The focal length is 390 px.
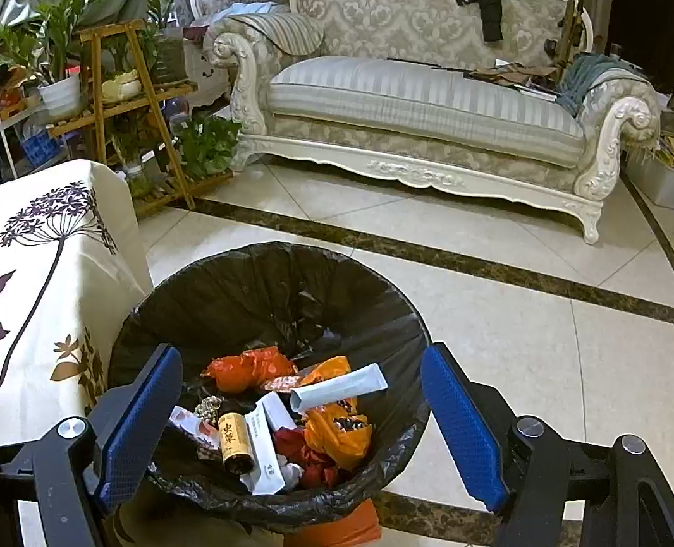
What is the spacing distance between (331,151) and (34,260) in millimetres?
1376

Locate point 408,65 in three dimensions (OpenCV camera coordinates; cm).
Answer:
(32.7, -89.1, 149.8)

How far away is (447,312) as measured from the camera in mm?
1107

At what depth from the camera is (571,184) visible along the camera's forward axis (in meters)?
1.297

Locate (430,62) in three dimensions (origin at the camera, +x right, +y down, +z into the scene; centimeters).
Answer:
(47.8, -101.9, 167.6)

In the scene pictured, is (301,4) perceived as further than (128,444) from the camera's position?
Yes

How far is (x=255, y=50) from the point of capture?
134.3cm

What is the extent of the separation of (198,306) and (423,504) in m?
0.626

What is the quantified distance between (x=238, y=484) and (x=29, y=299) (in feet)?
0.705

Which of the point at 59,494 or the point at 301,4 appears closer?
the point at 59,494

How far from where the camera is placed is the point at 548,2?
1.391 meters

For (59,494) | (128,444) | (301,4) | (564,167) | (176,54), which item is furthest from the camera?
(301,4)

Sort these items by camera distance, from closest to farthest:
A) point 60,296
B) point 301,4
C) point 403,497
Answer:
1. point 60,296
2. point 403,497
3. point 301,4

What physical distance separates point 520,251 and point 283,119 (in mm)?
1066

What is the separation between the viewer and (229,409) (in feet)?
1.018

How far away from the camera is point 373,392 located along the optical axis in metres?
0.313

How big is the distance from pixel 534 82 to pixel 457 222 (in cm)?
67.0

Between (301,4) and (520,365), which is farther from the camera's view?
(301,4)

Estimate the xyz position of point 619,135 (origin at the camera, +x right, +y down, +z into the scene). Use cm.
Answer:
(108.5, -49.2, 111.9)

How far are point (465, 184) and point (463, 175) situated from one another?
0.038m

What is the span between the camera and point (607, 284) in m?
1.201

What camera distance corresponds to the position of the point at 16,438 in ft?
0.481

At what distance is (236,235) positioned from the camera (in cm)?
133.9
